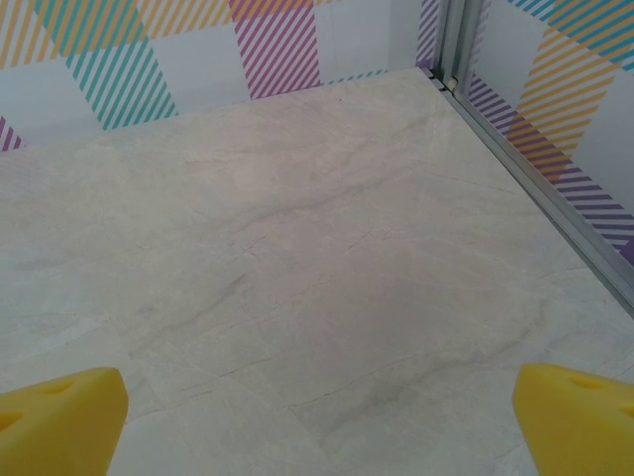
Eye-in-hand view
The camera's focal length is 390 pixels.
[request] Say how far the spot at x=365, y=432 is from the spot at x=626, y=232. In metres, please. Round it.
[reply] 0.28 metres
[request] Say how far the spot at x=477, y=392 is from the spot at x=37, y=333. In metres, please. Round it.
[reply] 0.30 metres
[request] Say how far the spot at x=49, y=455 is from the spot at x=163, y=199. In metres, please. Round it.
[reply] 0.31 metres
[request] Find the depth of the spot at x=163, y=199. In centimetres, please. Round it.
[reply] 36 centimetres
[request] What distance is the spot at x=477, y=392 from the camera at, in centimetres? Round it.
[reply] 23 centimetres
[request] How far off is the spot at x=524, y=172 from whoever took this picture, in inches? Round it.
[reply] 16 inches
